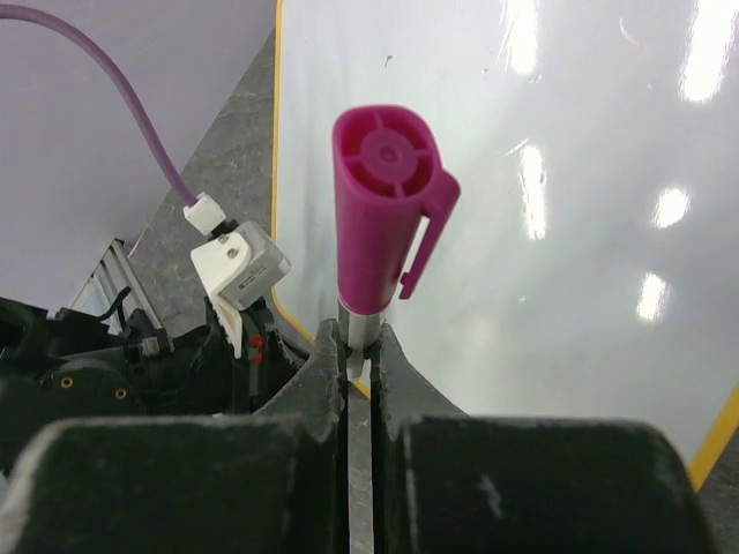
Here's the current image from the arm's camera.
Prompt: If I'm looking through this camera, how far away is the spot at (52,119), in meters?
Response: It's 0.649 m away.

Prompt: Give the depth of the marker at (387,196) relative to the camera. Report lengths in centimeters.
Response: Around 5.6 cm.

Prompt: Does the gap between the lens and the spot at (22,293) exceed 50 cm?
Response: yes

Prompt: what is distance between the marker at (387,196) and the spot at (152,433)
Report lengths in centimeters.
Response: Somewhere around 3.6 cm.

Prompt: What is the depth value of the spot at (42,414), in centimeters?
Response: 19.8 cm or so.

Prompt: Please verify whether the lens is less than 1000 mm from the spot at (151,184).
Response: yes

